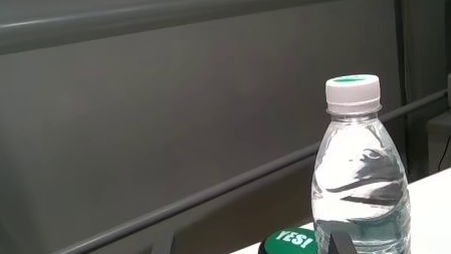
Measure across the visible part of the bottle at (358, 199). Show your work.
True size ≈ 5.8 cm
Edge pixels: (311, 204), (408, 195)
Size in pixels = √((408 - 311)² + (204 - 195)²) = 97 px
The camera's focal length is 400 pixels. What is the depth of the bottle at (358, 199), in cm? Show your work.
Distance from the camera = focal length · true size / size in pixels = 400 · 5.8 / 97 = 23.9 cm
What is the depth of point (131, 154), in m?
0.873
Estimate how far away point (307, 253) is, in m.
0.395
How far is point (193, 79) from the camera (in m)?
0.931
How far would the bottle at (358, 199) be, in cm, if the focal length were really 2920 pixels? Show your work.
Distance from the camera = focal length · true size / size in pixels = 2920 · 5.8 / 97 = 174.6 cm
